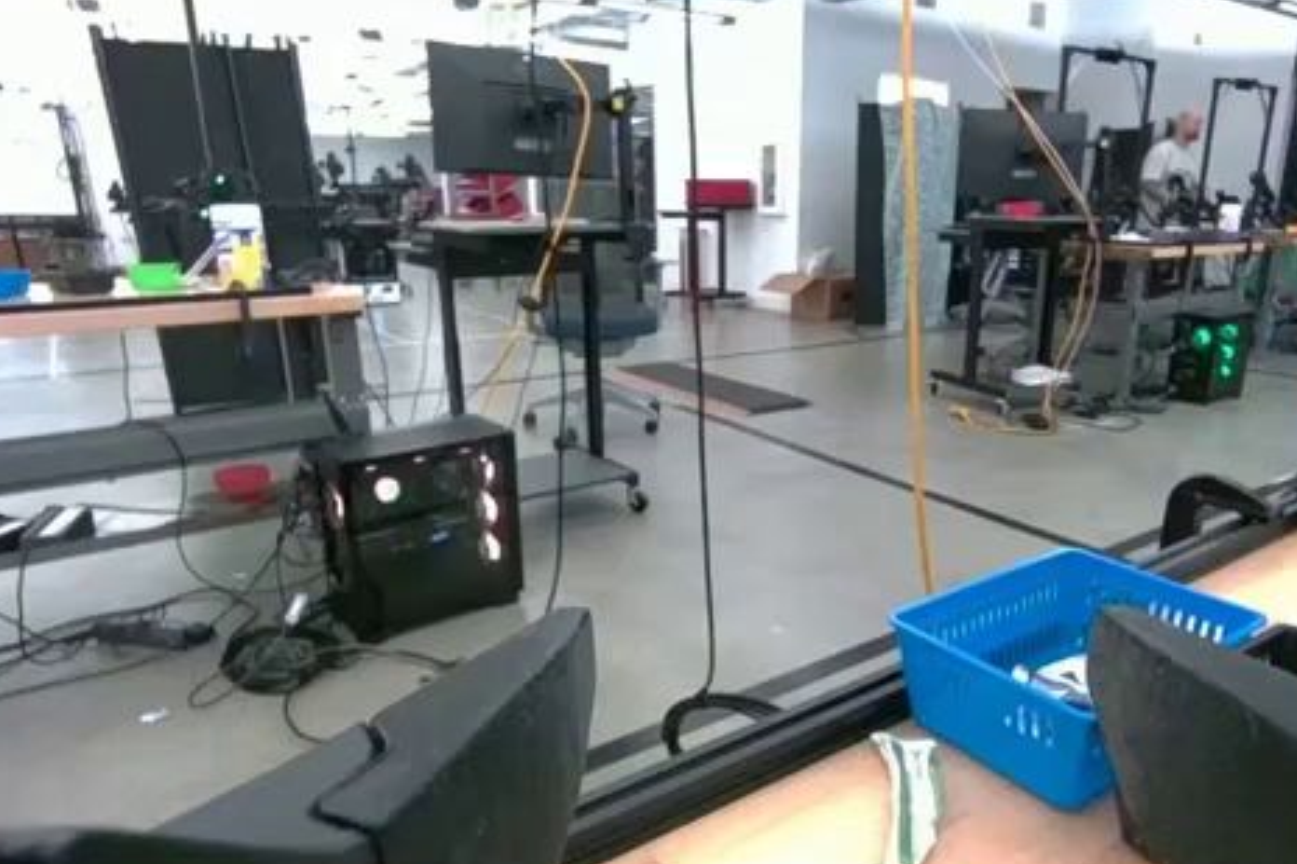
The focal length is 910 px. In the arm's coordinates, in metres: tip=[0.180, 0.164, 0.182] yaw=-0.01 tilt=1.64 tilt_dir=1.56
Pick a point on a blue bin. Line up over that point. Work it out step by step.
Blue bin: at (1066, 664)
Spot straight below the gripper: below the image
Offset right in the image: about 0.149 m
Offset up in the image: about 0.318 m
Image right, in the arm's axes = (cos(yaw), sin(yaw)) = (cos(-0.01), sin(-0.01)) = (1.000, -0.010)
Image up, in the arm's axes = (-sin(yaw), cos(yaw)) = (0.010, 1.000)
Move = offset right * image right + offset up * image up = 0.149 * (1.000, -0.010) + 0.318 * (0.010, 1.000) = (0.152, 0.317) m
Goal = tip + move = (0.180, 0.164) + (0.152, 0.317) = (0.332, 0.481) m
Distance to move = sqrt(0.152^2 + 0.317^2) = 0.352 m
Already lined up (within 0.02 m)? 0.352 >= 0.02, so no
